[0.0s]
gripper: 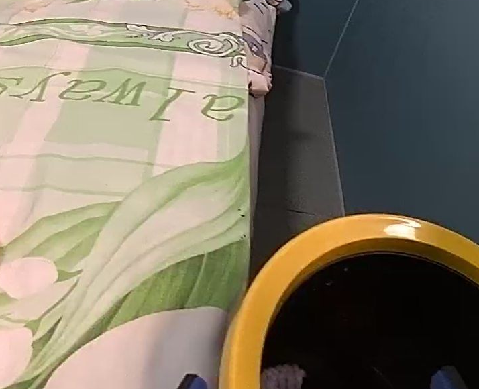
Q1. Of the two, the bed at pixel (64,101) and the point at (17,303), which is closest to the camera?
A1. point at (17,303)

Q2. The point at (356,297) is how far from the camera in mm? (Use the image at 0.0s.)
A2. 297

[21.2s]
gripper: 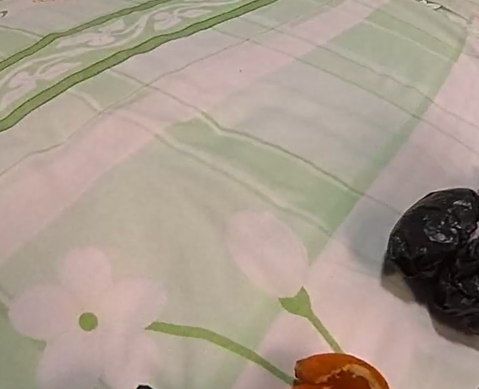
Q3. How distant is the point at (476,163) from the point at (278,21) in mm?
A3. 255

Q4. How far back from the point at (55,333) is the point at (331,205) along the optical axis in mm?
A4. 71

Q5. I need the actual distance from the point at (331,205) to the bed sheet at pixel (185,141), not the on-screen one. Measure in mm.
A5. 96

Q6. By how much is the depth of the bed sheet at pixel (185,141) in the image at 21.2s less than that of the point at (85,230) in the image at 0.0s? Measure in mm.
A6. 68

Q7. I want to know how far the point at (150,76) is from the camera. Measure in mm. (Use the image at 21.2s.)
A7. 309

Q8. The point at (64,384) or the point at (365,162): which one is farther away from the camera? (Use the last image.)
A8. point at (365,162)

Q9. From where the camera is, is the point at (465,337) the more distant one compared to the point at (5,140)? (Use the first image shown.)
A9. No

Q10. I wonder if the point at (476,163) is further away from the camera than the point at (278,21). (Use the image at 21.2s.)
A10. No

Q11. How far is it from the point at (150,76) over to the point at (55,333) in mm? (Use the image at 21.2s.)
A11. 212

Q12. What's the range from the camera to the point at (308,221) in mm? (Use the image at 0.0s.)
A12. 1072

